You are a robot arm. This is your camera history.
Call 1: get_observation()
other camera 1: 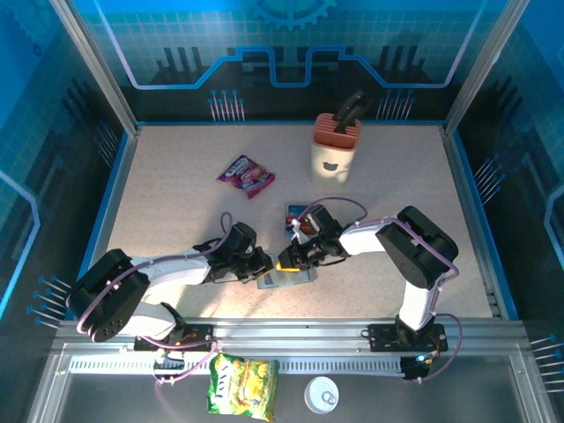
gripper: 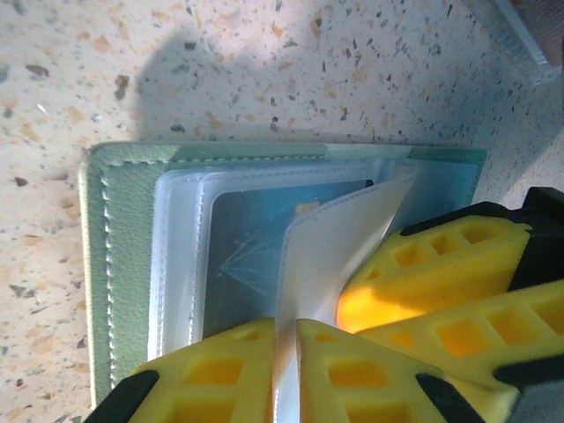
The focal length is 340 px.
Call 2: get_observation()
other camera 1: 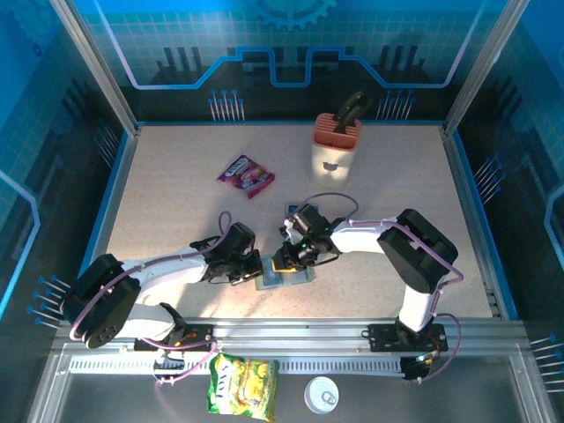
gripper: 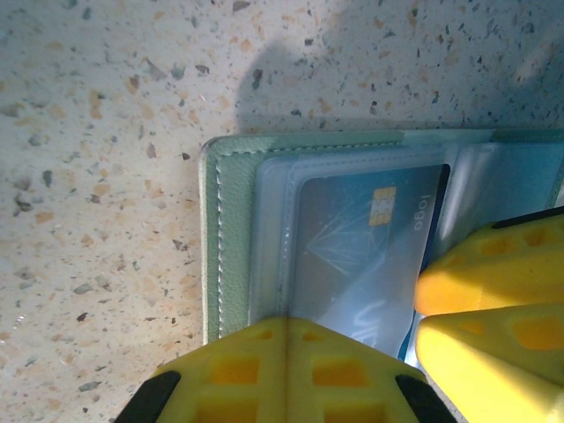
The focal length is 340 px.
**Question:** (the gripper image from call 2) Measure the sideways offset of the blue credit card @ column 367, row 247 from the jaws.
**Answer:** Right: 24 millimetres

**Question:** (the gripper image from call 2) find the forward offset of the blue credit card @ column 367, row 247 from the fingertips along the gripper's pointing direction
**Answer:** 19 millimetres

